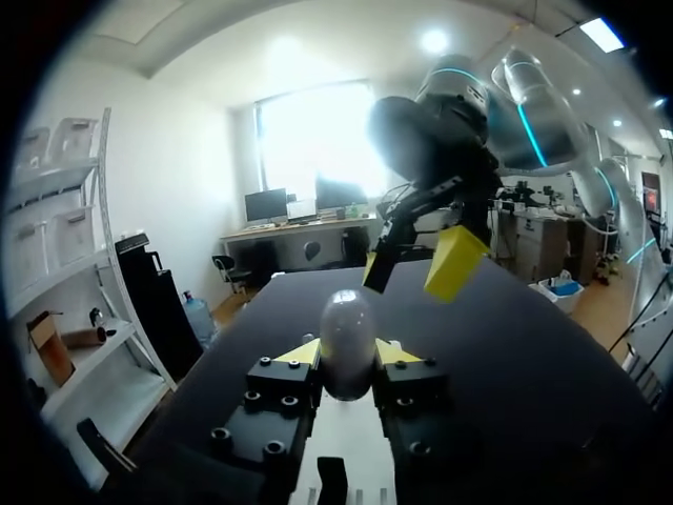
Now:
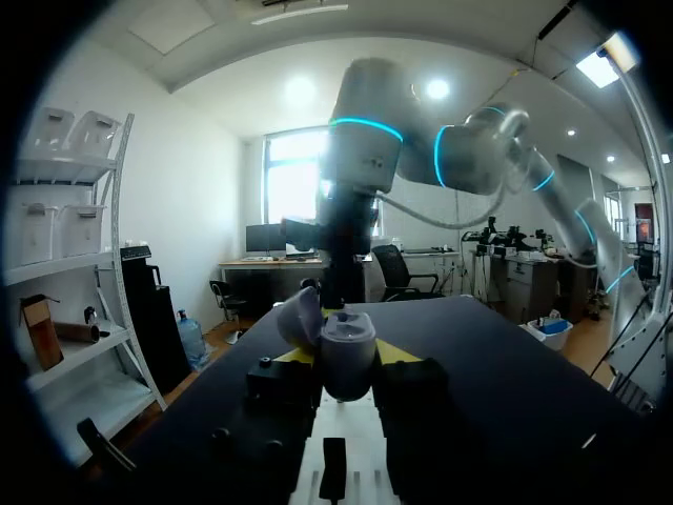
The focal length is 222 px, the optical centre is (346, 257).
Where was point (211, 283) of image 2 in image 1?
[214, 258]
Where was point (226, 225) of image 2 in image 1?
[224, 198]
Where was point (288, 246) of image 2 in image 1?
[289, 211]
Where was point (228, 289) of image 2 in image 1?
[232, 262]
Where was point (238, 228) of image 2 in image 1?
[236, 199]
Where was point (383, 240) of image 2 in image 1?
[386, 197]
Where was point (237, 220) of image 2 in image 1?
[234, 191]
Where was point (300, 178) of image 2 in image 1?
[295, 140]
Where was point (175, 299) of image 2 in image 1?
[178, 281]
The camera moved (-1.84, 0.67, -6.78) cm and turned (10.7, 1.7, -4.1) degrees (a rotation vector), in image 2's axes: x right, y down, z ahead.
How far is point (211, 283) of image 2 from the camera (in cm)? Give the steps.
Same point in image 1: (214, 258)
Lens distortion: too large to triangulate
Depth by eye ~ 171.0 cm
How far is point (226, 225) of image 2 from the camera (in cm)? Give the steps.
Same point in image 1: (224, 198)
Lens distortion: too large to triangulate
Depth by eye ~ 248.0 cm
